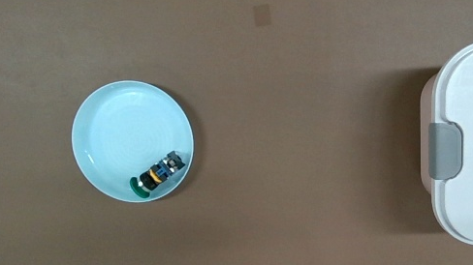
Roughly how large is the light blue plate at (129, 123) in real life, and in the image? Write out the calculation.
True span ≈ 18.5 cm
Edge pixels: (72, 141), (193, 141)
Apparent span = 193 − 72 = 121 px
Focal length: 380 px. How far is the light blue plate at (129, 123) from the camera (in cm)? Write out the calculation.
Distance = focal length × true span ÷ apparent span = 380 × 18.5 ÷ 121 = 58.1 cm
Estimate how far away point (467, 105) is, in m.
0.410
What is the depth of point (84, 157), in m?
0.576
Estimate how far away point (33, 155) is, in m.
0.587
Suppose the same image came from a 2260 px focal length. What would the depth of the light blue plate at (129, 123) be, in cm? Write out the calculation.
Distance = focal length × true span ÷ apparent span = 2260 × 18.5 ÷ 121 = 345.5 cm
